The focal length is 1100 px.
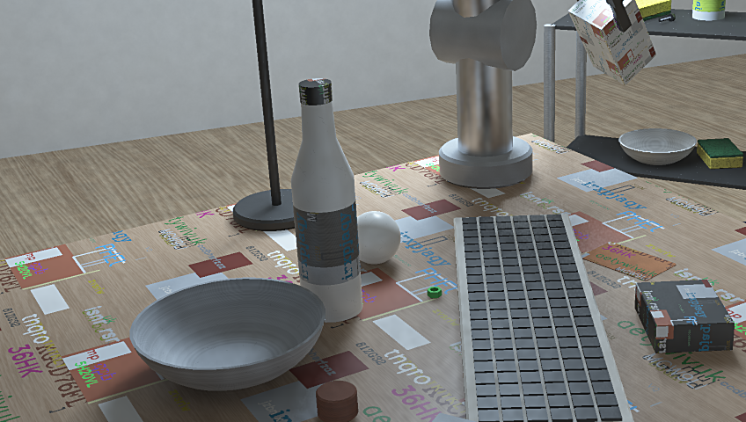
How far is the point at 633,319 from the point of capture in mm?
1038

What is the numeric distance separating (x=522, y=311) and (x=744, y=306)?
0.707 ft

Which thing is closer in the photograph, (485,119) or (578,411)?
(578,411)

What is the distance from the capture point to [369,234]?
3.783 feet

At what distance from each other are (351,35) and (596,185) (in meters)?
2.95

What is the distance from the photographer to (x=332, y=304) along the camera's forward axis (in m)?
1.06

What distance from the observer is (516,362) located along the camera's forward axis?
95.0cm

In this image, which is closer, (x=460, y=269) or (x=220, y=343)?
(x=220, y=343)

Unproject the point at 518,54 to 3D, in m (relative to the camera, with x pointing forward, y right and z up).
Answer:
(1.335, 0.176, 0.189)

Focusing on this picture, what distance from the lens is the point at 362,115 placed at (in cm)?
424.0

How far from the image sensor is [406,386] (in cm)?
95.1

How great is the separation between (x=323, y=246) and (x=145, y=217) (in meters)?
2.44

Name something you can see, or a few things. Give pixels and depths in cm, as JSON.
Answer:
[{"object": "box", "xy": [683, 316], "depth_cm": 98.0}]

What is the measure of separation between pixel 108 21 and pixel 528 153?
9.395ft

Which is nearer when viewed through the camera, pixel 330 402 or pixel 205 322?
pixel 330 402

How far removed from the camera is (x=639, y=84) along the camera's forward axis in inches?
173.82

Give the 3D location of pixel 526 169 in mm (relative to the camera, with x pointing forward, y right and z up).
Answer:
(1383, 192, 52)

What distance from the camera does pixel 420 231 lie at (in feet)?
4.13
